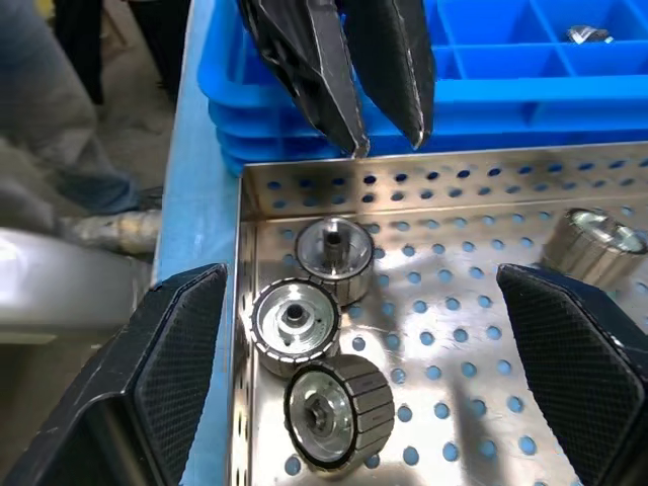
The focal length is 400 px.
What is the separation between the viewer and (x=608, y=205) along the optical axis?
20.1 cm

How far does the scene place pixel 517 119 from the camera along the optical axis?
0.178 m

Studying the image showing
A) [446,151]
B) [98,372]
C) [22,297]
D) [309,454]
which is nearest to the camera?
[98,372]

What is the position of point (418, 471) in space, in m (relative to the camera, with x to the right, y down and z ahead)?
(0.035, 0.081, 0.140)

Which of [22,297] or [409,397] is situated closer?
[409,397]

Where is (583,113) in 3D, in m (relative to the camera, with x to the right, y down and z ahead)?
(0.118, -0.058, 0.176)

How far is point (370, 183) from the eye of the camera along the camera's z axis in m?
0.184

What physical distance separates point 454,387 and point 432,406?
1.2cm

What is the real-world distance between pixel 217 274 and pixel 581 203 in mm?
192

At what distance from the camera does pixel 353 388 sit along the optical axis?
0.426ft

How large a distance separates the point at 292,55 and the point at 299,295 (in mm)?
88

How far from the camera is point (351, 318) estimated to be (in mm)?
173

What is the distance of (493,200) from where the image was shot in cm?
20.0

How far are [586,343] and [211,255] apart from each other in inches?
6.14

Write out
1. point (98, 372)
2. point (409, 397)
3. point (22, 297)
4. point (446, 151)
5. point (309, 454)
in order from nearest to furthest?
point (98, 372) < point (309, 454) < point (409, 397) < point (446, 151) < point (22, 297)

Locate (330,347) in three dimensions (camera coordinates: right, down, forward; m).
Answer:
(0.004, 0.038, 0.146)

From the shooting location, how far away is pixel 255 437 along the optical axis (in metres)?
0.151

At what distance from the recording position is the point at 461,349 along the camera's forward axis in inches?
6.49

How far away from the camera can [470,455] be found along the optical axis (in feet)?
0.472

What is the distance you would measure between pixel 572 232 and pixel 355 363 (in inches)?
4.09

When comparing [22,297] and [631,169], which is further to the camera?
[22,297]

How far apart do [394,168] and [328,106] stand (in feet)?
0.265

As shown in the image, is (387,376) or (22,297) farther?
(22,297)
